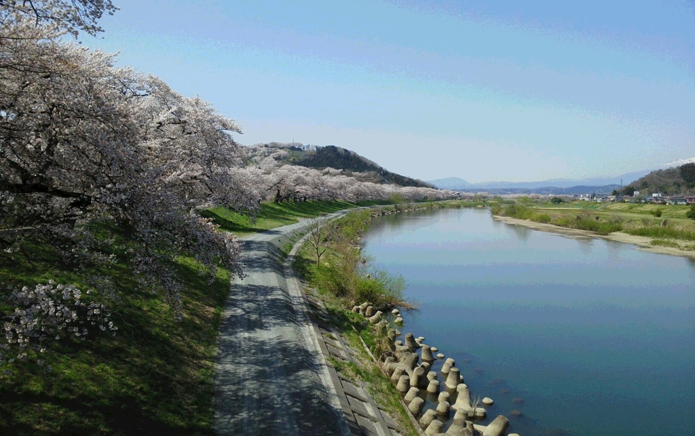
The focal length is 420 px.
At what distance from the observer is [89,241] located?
8.64 meters

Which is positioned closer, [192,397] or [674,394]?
[192,397]

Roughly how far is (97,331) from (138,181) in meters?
4.87

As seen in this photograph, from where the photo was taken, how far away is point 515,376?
1772cm

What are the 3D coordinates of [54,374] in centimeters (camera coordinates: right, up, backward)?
(-628, -336, -892)

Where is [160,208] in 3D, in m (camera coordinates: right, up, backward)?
(-4.16, 0.21, -9.26)

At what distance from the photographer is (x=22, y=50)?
7863 mm

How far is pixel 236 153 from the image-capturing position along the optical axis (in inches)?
784

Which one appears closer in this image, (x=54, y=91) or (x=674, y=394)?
(x=54, y=91)

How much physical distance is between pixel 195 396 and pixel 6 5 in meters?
9.03

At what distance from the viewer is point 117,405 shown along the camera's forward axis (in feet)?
29.5

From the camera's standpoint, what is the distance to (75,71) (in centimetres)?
875

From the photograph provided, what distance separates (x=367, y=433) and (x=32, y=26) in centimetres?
1167

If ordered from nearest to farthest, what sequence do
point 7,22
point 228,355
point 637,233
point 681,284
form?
point 7,22
point 228,355
point 681,284
point 637,233

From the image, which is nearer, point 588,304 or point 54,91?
point 54,91

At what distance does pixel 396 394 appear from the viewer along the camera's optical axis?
48.5 ft

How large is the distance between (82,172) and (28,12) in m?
3.14

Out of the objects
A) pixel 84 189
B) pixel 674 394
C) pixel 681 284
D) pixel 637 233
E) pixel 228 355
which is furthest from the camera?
pixel 637 233

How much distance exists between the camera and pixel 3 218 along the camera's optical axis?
8.69 metres

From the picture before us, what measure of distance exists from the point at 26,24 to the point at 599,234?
246 ft

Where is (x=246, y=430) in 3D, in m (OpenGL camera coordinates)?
(-2.26, -4.77, -9.32)

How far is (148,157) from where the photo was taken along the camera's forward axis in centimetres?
1133

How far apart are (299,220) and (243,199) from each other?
124 ft
